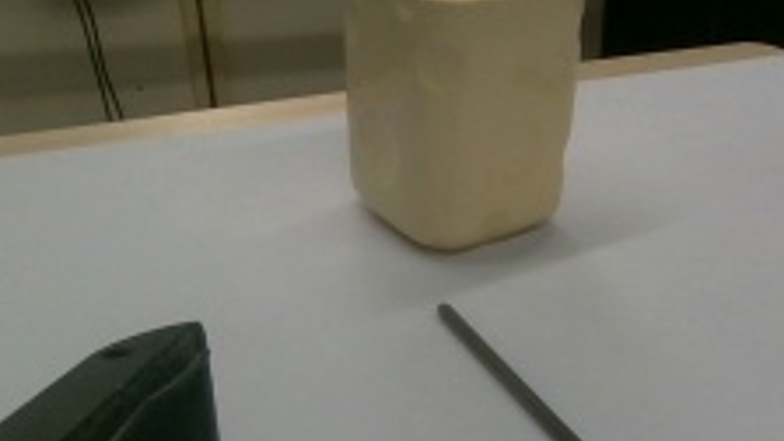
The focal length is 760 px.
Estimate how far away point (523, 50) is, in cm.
29.6
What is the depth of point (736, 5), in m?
1.459
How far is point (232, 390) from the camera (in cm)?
25.1
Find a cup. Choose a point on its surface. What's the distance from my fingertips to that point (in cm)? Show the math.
Where the fingertips would meet: at (559, 351), depth ~ 11.4 cm
Cup: at (460, 19), depth ~ 27.4 cm
Ahead = object depth - fingertip depth = 27.4 - 11.4 = 16.0 cm
Right of the fingertips ~ -2.2 cm
Down from the fingertips ~ -10.9 cm
Total distance = sqrt(ahead**2 + right**2 + down**2) = sqrt(16.0**2 + (-2.2)**2 + (-10.9)**2) = 19.5 cm
